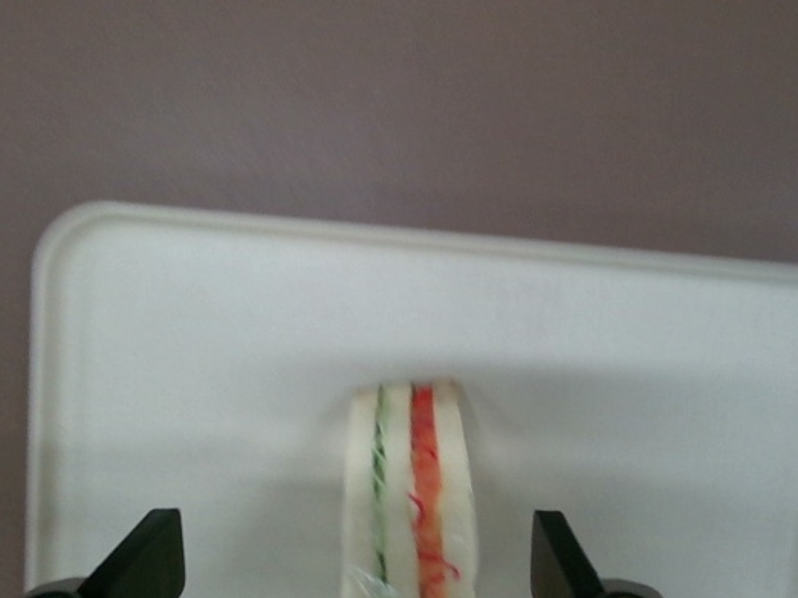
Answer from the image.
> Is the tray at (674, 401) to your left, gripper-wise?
No
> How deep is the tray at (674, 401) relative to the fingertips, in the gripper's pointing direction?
11.3 centimetres
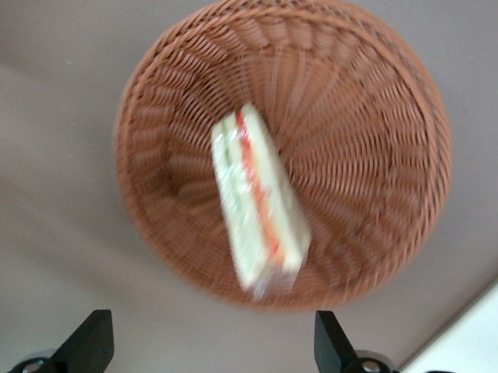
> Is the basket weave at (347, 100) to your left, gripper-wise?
No
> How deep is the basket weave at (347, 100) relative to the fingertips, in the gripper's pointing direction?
16.5 centimetres
